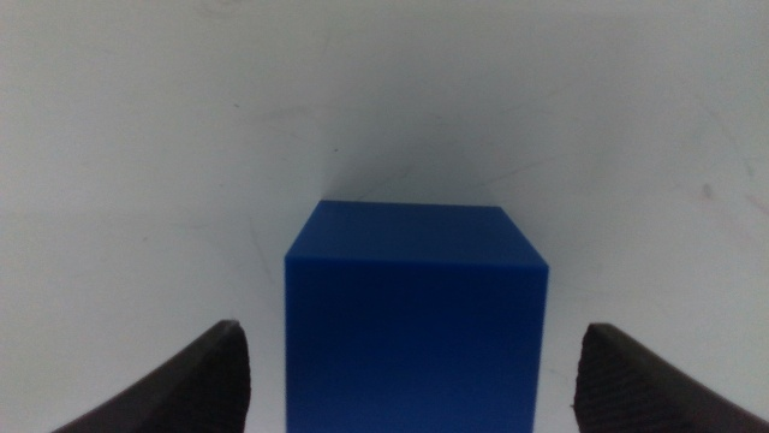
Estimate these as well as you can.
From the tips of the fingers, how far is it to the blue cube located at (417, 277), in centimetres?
2.6 centimetres

